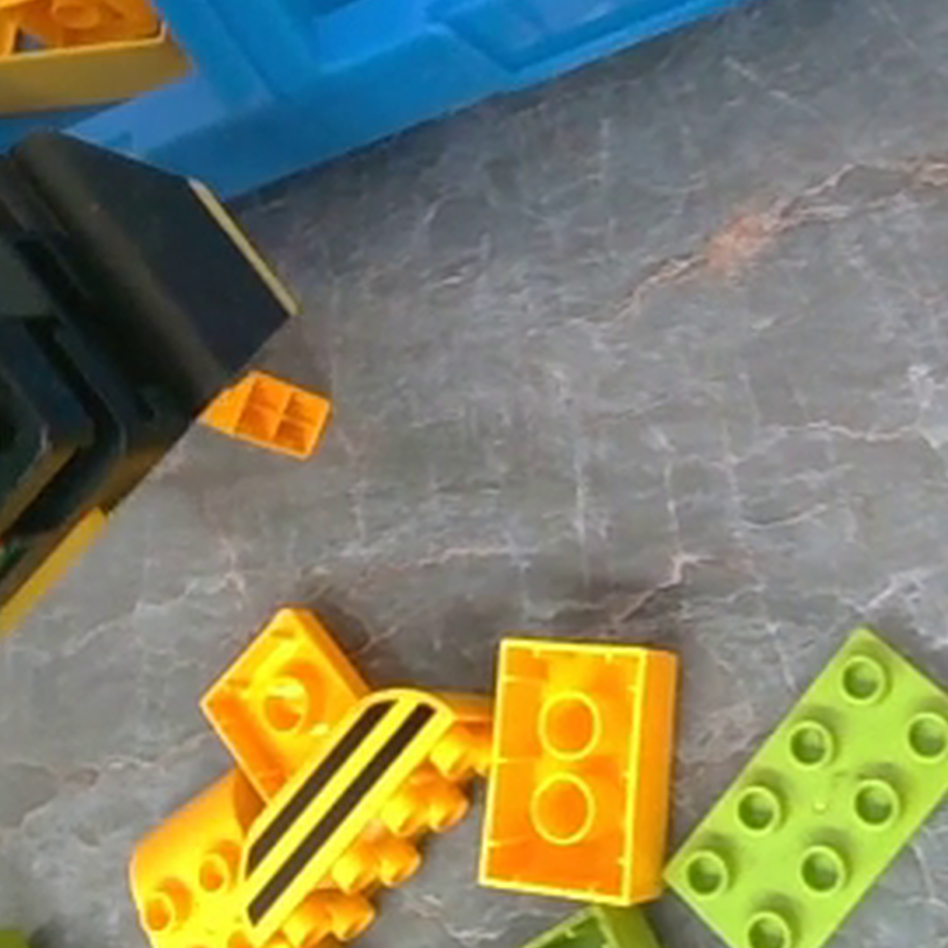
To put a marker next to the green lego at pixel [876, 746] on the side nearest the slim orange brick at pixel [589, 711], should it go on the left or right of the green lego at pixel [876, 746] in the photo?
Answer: left
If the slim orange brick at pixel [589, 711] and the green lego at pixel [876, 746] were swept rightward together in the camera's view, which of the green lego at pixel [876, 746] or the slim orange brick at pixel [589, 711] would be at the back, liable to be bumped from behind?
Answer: the slim orange brick
